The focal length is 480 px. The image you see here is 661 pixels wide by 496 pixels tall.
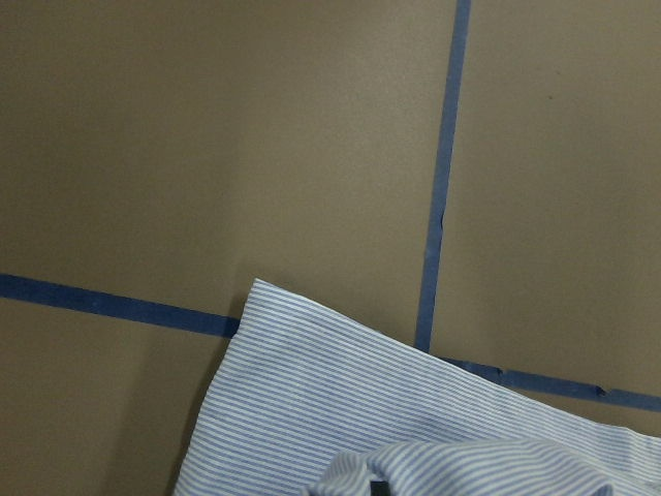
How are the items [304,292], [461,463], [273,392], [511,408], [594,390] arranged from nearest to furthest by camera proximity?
1. [461,463]
2. [273,392]
3. [304,292]
4. [511,408]
5. [594,390]

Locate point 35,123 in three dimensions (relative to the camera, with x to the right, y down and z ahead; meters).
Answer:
(-0.135, -0.058, 0.220)

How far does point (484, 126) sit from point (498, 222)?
0.061m

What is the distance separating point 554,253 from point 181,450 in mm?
241

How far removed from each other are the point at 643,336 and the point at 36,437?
349 millimetres

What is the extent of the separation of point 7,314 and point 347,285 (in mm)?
156

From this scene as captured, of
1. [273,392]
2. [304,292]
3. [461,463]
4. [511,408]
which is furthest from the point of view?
[511,408]

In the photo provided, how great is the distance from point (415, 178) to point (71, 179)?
177 millimetres

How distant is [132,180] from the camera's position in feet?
0.753

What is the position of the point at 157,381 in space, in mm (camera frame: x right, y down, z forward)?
(-79, 60, 220)

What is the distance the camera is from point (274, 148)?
0.254 meters

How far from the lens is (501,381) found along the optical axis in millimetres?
278

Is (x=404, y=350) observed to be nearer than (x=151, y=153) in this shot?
No

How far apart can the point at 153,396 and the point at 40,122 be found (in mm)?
136

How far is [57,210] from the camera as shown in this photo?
217 millimetres

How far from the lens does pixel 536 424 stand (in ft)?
0.897

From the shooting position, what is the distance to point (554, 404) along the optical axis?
28.5 cm

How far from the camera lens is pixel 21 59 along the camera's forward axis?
22.1 cm

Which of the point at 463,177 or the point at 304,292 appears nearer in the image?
the point at 304,292

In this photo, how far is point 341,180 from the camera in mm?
263

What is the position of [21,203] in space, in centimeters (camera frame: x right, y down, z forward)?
(-13.8, -2.1, 21.3)

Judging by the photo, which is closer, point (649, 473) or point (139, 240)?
point (139, 240)

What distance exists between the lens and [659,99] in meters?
0.353
